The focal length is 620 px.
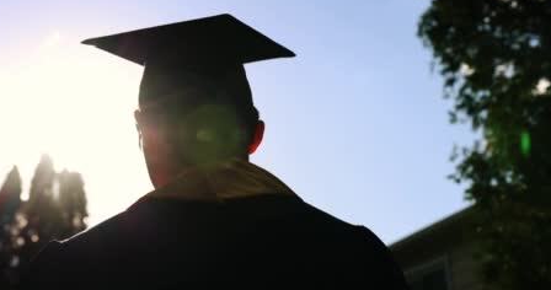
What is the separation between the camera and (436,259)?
49.8 ft

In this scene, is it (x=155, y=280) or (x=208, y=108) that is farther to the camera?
(x=208, y=108)

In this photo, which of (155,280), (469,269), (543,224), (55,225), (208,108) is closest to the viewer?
(155,280)

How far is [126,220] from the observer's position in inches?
79.7

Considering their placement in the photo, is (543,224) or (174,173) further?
(543,224)

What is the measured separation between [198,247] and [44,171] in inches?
2251

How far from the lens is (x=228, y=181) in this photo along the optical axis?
6.99 feet

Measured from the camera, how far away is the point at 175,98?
7.72ft

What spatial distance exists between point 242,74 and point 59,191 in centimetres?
5475

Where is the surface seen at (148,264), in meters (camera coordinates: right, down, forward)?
(-0.39, 0.36, 1.92)

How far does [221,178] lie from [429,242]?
45.8ft

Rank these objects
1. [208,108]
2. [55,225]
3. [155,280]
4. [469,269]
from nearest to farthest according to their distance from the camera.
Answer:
[155,280] → [208,108] → [469,269] → [55,225]

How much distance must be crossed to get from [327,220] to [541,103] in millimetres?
7520

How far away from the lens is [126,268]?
191cm

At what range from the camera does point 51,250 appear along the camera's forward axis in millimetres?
2023

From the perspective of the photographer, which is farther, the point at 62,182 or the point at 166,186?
the point at 62,182

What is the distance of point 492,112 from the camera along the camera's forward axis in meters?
9.51

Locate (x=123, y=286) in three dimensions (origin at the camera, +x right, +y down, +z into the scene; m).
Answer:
(-0.45, 0.42, 1.88)

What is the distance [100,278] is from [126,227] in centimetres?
17

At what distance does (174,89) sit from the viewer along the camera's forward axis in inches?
96.0

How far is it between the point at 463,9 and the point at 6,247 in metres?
52.5

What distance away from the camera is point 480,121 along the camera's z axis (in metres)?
9.80

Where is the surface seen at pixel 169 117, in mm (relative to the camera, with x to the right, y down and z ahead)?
(-374, -98, 2217)
